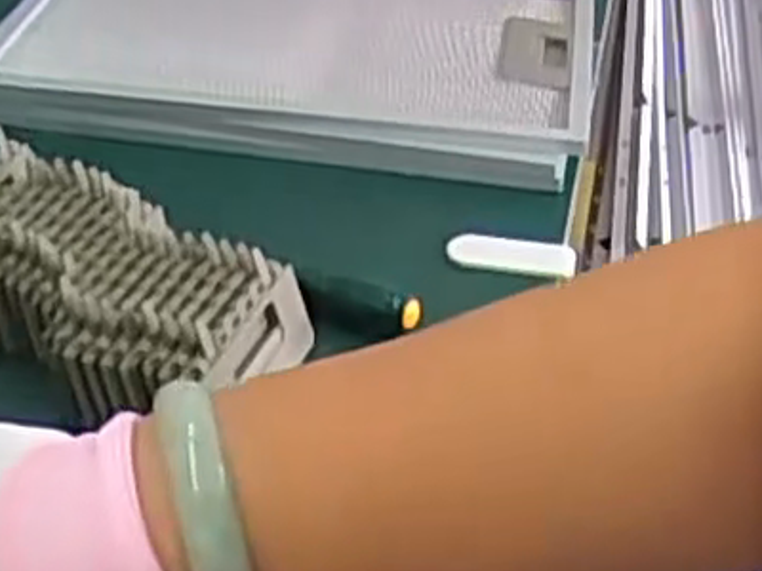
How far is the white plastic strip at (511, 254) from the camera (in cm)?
64.8
